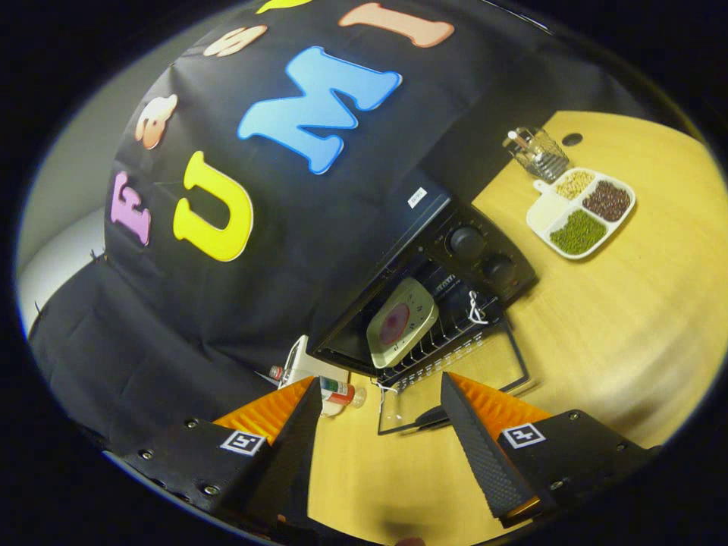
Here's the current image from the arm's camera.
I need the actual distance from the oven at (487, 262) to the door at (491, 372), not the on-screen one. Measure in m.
Close to 0.153 m.

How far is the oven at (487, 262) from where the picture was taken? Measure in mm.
Around 263 mm.

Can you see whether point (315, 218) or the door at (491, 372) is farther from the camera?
That would be point (315, 218).

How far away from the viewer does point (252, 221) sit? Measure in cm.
Close to 55.4 cm.

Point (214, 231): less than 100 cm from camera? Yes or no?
Yes.

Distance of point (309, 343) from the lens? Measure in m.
0.381 m, roughly.

